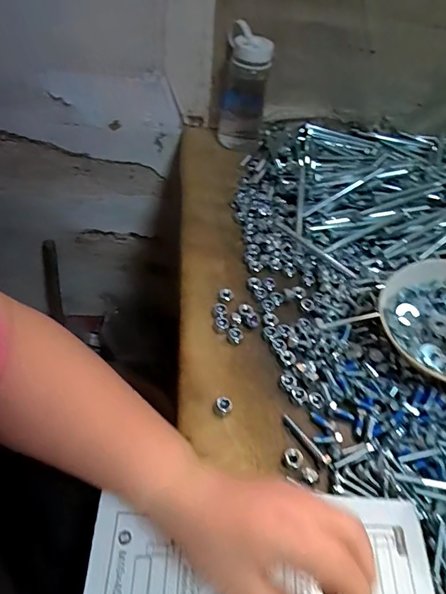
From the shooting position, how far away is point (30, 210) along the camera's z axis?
889mm

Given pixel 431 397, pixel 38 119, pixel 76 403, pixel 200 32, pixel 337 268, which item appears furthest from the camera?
pixel 38 119

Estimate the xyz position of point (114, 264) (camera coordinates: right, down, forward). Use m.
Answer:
(-0.263, -0.080, 1.029)

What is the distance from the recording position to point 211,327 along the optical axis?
1.579 feet

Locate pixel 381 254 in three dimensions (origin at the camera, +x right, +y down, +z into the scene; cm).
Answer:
(20.8, -5.6, 56.1)

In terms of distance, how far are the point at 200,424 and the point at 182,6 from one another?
639mm

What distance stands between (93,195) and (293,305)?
563mm

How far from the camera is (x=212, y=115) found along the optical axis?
758 millimetres

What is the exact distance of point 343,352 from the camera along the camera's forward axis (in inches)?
18.04

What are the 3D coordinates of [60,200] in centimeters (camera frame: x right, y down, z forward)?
(-34.1, -20.2, 88.5)

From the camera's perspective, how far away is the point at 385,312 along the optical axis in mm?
435

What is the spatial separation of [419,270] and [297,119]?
45.2cm

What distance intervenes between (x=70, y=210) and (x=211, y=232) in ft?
1.466

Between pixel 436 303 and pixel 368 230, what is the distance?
0.156 metres

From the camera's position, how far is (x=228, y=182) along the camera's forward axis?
0.673 m

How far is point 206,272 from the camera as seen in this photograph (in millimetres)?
536

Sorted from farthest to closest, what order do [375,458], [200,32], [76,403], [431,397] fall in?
[200,32], [431,397], [375,458], [76,403]

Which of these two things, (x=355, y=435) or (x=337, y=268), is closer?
(x=355, y=435)

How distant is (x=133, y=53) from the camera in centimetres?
76.1

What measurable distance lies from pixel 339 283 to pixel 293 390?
16.7 cm

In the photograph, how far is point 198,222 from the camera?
1.988 ft

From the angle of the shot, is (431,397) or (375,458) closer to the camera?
(375,458)

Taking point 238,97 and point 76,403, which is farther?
point 238,97
